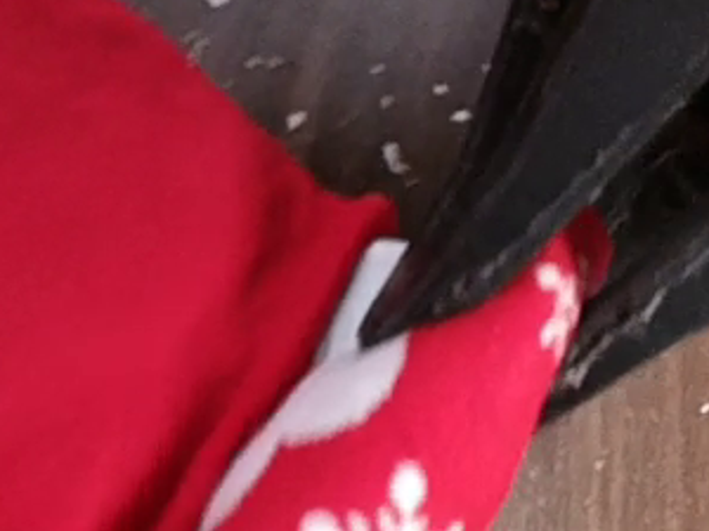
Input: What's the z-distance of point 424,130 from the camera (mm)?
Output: 161
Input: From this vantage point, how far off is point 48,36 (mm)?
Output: 115
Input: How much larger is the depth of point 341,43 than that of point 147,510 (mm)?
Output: 60
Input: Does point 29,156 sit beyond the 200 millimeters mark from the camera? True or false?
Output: False
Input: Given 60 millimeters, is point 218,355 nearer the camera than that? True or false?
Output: False
